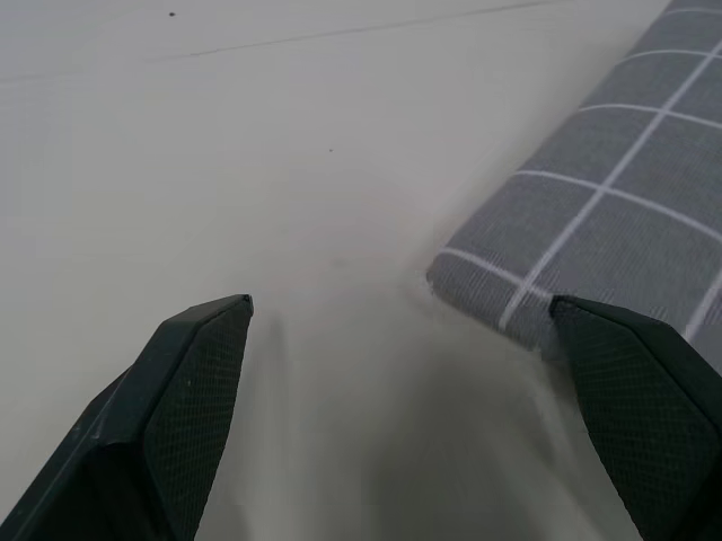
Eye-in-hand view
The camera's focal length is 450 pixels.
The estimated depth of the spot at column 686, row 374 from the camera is 6.4 centimetres.
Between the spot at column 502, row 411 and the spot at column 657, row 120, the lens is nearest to the spot at column 502, row 411.
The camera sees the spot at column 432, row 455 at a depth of 9.8 centimetres.
